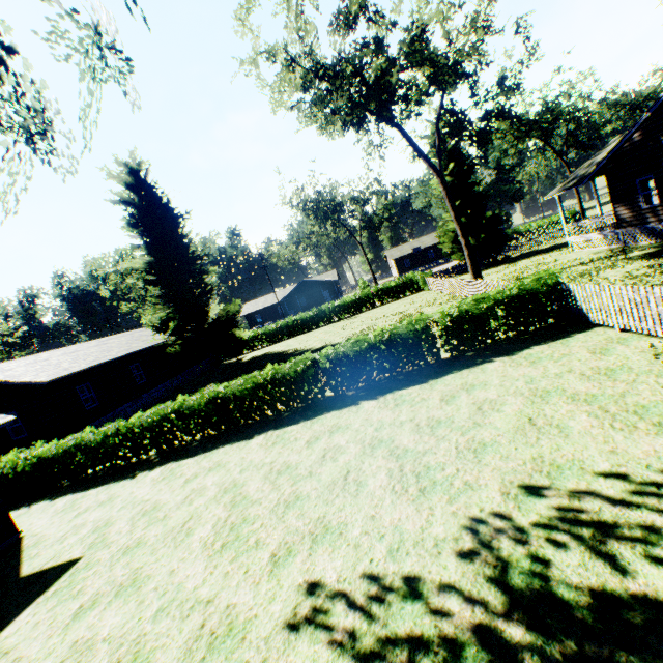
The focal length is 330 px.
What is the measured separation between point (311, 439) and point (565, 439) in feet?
20.4

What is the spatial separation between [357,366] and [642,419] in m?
7.68

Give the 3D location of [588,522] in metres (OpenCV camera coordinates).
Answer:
(3.33, 2.47, 4.29)

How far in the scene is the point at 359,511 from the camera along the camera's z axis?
6039mm

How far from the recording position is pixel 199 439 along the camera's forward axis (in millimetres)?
13539

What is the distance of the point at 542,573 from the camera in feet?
12.8

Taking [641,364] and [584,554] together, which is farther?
[641,364]

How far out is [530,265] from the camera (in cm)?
2541

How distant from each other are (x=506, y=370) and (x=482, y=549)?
6.12 m

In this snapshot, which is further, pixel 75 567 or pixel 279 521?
pixel 75 567

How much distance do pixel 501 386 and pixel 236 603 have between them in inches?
291

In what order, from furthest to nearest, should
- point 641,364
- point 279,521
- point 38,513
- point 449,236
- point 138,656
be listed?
1. point 449,236
2. point 38,513
3. point 641,364
4. point 279,521
5. point 138,656

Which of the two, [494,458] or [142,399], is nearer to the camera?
[494,458]

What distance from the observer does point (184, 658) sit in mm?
4492

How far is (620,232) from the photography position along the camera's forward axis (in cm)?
2002

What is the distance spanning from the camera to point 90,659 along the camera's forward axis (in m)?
5.03

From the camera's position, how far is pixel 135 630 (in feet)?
17.3

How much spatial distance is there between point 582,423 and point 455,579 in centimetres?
394

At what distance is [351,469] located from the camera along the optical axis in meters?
7.43

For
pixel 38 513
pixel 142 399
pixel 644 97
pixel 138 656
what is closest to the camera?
pixel 138 656

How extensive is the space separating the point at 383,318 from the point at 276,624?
908 inches

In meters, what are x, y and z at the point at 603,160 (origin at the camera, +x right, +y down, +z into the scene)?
(15.34, -9.67, 18.70)

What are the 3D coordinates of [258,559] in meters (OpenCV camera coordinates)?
(-1.27, 3.98, 5.78)
